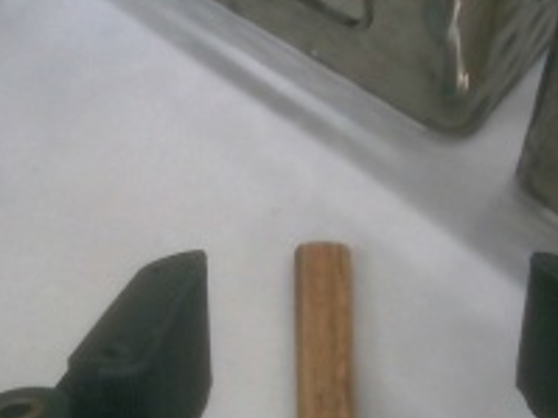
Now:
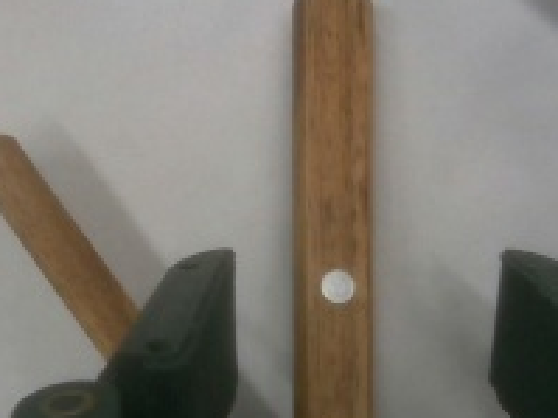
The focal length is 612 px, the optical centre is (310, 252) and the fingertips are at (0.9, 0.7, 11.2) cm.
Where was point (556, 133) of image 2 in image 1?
[487, 333]
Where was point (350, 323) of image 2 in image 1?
out of view
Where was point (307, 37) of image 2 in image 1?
[303, 278]
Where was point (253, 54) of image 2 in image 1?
[267, 287]
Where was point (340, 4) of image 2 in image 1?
[326, 253]
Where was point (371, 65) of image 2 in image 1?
[349, 294]
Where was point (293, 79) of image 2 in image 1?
[294, 307]
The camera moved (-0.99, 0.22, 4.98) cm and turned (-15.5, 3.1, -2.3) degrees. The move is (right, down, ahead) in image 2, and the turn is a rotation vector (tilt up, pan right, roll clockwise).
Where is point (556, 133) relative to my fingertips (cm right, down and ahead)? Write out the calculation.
In image 1: (487, 333)
Lens distortion: small
With the camera's turn undone = (487, 333) rotated by (15.5, -3.1, 2.3) degrees = (451, 173)
Shift in x = 451 - 556 = -105 px
Pixels from centre = 451 - 310 = 141 px
Depth = (focal length * move right - pixels from centre * move ahead) / shift = (612 * (-0.99) - 141 * 4.98) / (-105) = (-605.88 - 702.18) / (-105) = -1308.06 / (-105) = 12.5 cm
Right of the camera = (x - centre x) * depth / focal length = (556 - 310) * 12.5 / 612 = 5.0 cm
Down from the camera = (y - centre y) * depth / focal length = (133 - 252) * 12.5 / 612 = -2.4 cm
Offset = (right, down, depth) - fingertips = (5.0, -2.4, 12.5) - (0.9, 0.7, 11.2) = (4.1, -3.1, 1.3) cm
Would closing now pinch that exact spot? no
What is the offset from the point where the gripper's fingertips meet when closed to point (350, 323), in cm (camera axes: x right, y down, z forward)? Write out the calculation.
In image 1: out of view, so can't triangulate
Depth by eye: about 10.7 cm
Right of the camera = (x - centre x) * depth / focal length = (350 - 310) * 10.7 / 612 = 0.7 cm
Down from the camera = (y - centre y) * depth / focal length = (323 - 252) * 10.7 / 612 = 1.2 cm
Offset = (right, down, depth) - fingertips = (0.7, 1.2, 10.7) - (0.9, 0.7, 11.2) = (-0.2, 0.5, -0.5) cm
Would closing now pinch that exact spot? yes
